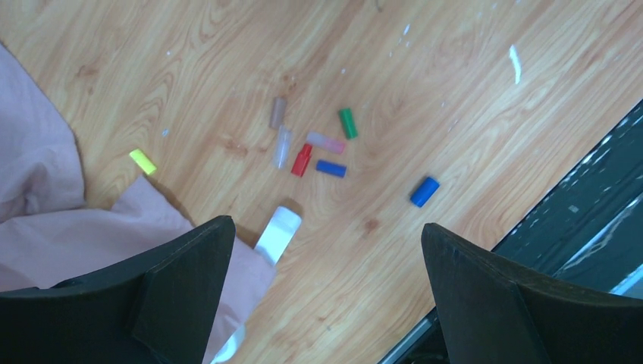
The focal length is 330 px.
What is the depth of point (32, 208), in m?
0.380
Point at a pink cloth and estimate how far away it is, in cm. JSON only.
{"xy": [63, 239], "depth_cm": 36.0}
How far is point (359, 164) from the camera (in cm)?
34.1
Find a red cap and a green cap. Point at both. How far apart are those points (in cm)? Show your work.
Red cap: pixel (302, 159), depth ≈ 33.6 cm
Green cap: pixel (344, 113), depth ≈ 32.3 cm
Offset in the image plane ≈ 6.2 cm
Depth offset = 33.6 - 32.3 = 1.3 cm
Distance = sqrt(offset in the image plane^2 + depth offset^2) = sqrt(6.2^2 + 1.3^2) = 6.3 cm
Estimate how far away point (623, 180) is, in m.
0.314
